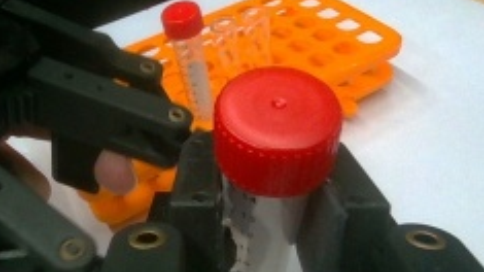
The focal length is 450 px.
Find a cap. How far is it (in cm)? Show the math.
Position in the image: (182, 15)
Edges: (161, 19), (202, 19)
Apparent size = 202 - 161 = 41 px
True size ≈ 2.1 cm
Distance = focal length × true size / apparent size = 450 × 2.1 / 41 = 23.0 cm
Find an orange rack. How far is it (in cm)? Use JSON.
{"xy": [326, 40], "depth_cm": 33.3}
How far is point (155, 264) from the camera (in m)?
0.06
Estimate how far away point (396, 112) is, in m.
0.33
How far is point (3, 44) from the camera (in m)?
0.12
